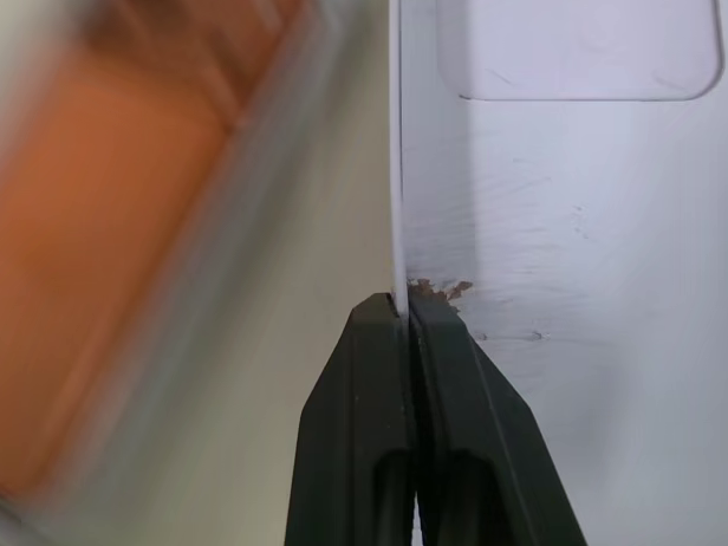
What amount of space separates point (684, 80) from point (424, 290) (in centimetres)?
9.2

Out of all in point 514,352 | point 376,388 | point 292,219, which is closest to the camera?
point 376,388

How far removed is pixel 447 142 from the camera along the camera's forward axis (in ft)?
0.40

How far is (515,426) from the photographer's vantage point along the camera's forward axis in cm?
6.3

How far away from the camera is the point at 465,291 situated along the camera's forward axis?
0.11m

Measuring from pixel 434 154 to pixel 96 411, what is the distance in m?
0.11

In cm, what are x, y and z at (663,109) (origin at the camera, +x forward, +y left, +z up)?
(12.3, -7.9, 4.3)

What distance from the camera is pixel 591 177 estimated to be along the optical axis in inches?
4.61

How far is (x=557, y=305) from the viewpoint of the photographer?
0.361 feet

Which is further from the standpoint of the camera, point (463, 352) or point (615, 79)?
point (615, 79)

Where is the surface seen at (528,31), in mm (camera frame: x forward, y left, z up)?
(126, -45, 65)

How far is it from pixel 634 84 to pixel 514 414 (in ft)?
0.34

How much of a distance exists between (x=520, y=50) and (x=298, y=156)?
71 millimetres

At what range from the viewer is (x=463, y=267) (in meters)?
0.11

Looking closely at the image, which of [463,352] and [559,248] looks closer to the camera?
[463,352]

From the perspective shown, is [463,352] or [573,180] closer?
[463,352]

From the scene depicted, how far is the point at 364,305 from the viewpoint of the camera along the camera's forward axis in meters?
0.09

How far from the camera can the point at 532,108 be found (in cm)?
12.2

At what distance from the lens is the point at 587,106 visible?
0.402 feet

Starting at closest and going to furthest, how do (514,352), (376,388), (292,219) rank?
(376,388) < (514,352) < (292,219)

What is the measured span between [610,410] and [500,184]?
58 millimetres

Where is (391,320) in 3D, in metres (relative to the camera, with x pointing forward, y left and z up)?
(0.078, -0.005, -0.008)
